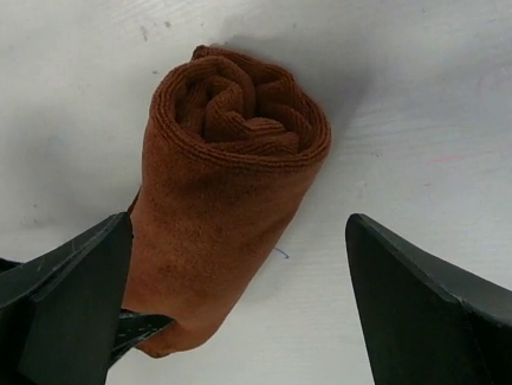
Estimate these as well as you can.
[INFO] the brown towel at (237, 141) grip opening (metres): 0.07
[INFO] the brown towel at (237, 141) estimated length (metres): 0.13
